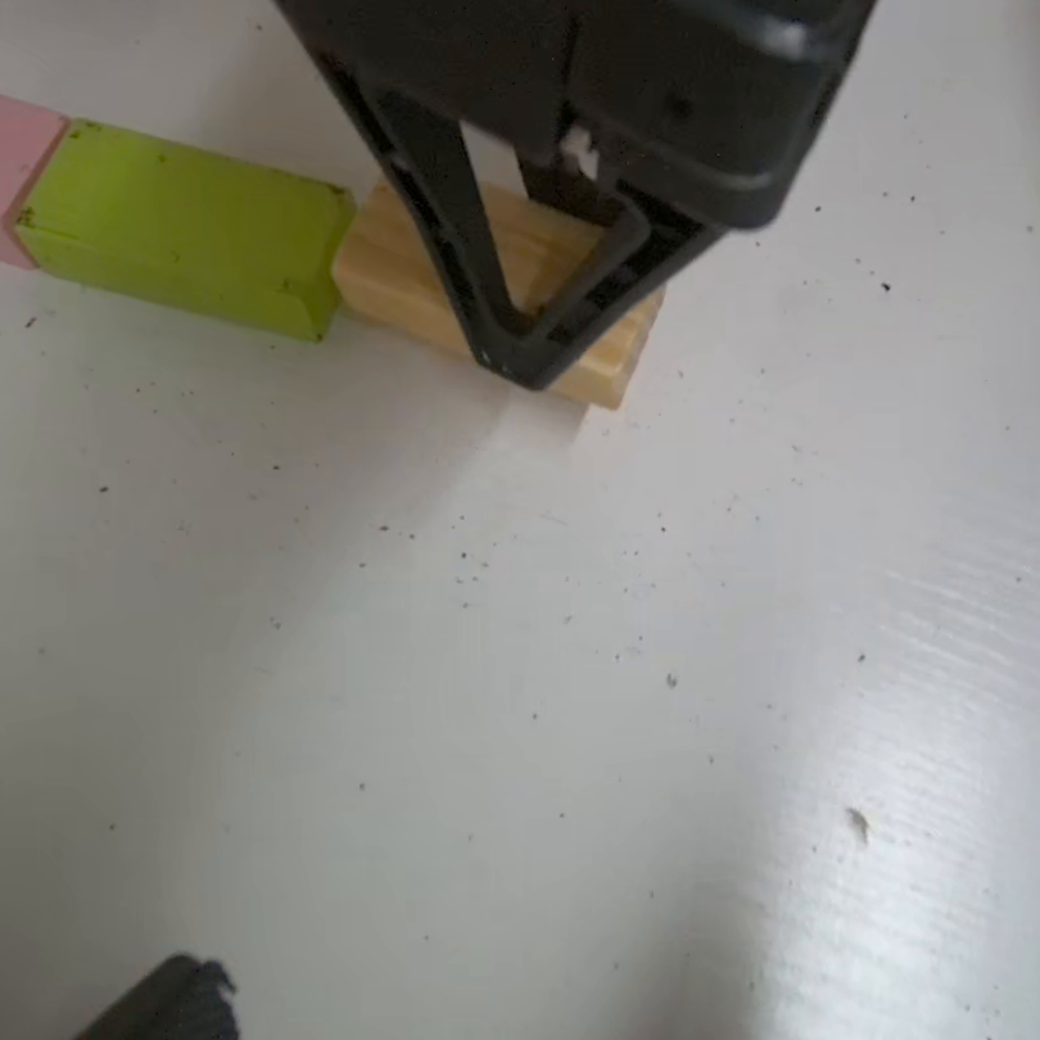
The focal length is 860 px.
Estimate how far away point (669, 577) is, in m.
0.177
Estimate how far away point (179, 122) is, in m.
0.202
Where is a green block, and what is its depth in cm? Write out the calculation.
Pixel: (170, 222)
Opposite edges: (33, 187), (330, 267)
Size in pixels = sqrt((330 - 33)**2 + (267 - 187)**2) = 308 px
Real size ~ 6.2 cm
Depth = focal length * real size / size in pixels = 860 * 6.2 / 308 = 17.3 cm
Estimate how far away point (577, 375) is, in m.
0.175
